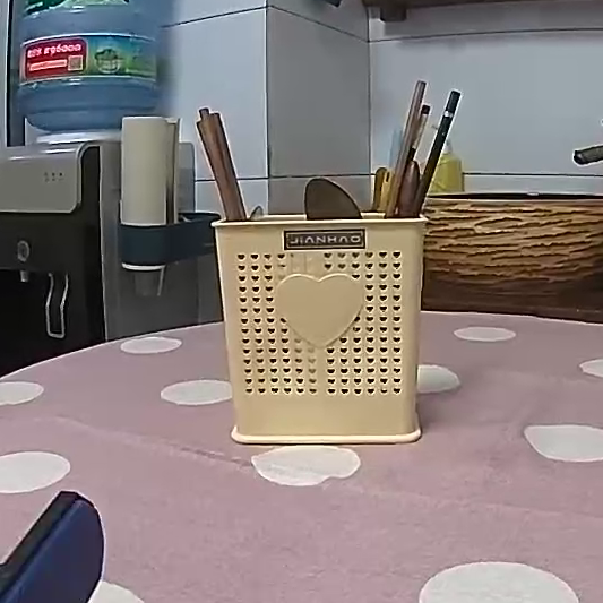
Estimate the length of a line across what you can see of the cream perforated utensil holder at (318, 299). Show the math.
Actual size ≈ 12.9 cm
Edges: (225, 329), (418, 329)
Apparent size = 418 - 225 = 193 px
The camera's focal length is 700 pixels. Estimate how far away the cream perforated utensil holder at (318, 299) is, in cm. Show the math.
Depth = focal length · actual size / apparent size = 700 · 12.9 / 193 = 46.8 cm
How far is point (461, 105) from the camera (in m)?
1.397
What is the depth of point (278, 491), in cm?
40.0
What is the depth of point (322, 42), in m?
1.274
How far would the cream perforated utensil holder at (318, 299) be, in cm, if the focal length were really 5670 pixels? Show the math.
Depth = focal length · actual size / apparent size = 5670 · 12.9 / 193 = 379.0 cm
